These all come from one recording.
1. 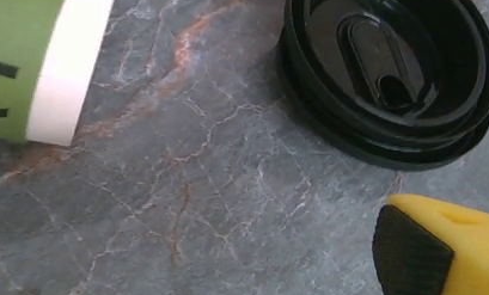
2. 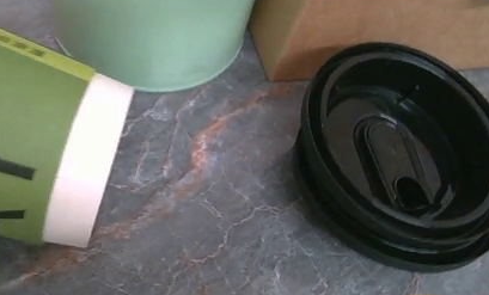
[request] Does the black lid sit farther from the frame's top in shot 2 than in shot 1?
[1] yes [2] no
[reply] [1]
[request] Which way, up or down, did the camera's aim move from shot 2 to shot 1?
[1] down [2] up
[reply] [1]
